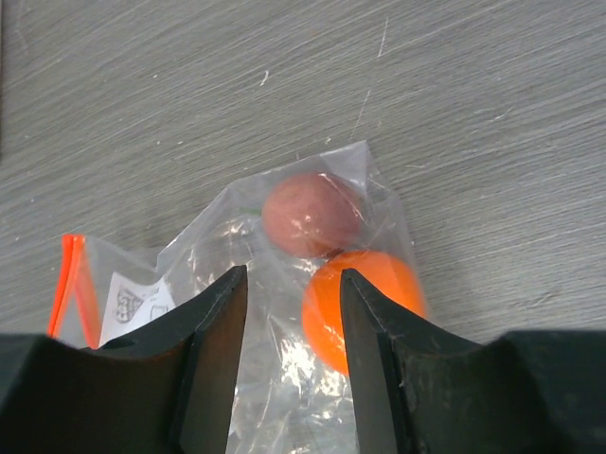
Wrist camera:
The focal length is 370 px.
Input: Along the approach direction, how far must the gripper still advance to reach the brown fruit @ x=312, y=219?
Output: 0.065 meters or so.
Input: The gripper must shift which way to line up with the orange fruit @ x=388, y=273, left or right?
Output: Right!
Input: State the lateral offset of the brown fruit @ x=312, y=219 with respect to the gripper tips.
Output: Something like 0.011 meters right.
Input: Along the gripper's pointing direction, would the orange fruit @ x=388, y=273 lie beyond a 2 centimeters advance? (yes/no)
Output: yes
